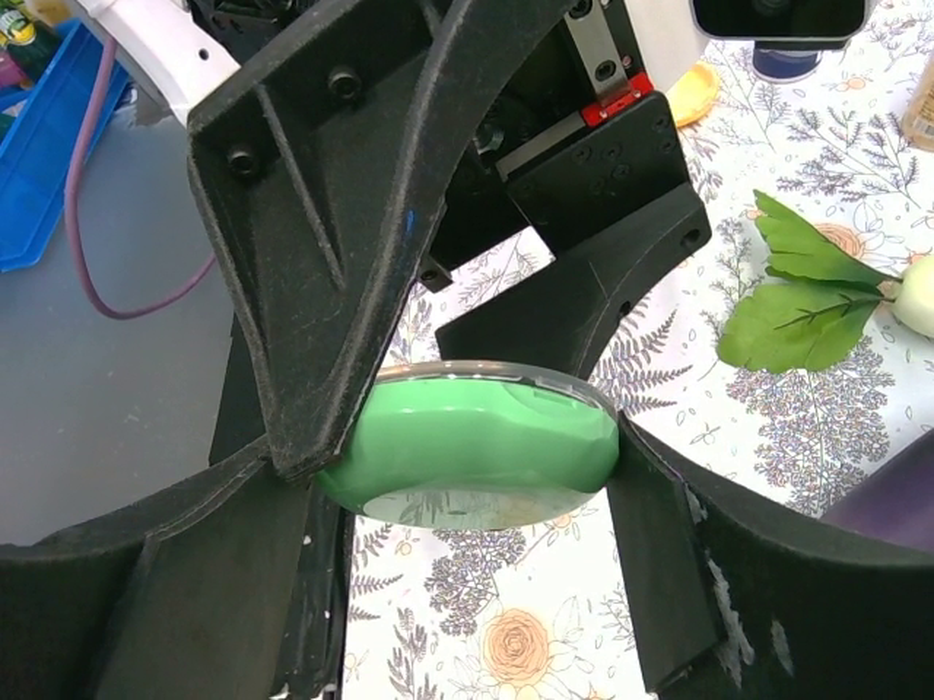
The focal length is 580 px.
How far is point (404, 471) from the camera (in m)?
0.11
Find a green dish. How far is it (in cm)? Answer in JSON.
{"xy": [461, 445], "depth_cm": 10.4}
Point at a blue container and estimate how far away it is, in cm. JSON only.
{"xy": [37, 146], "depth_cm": 65.5}
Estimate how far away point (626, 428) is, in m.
0.13
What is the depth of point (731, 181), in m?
0.43
